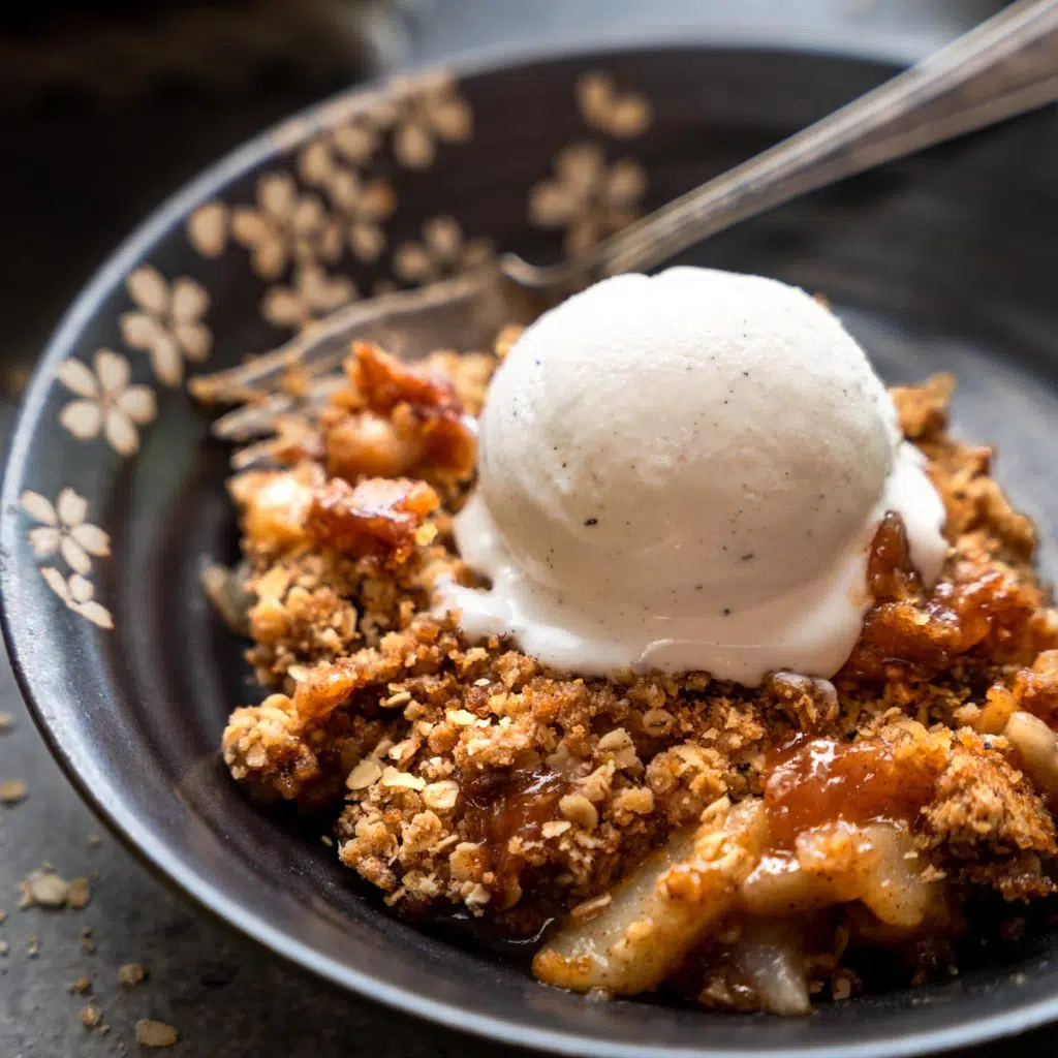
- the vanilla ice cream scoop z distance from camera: 23 cm
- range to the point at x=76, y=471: 25 cm
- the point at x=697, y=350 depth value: 23 cm
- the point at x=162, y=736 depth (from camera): 23 cm
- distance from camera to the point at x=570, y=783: 22 cm
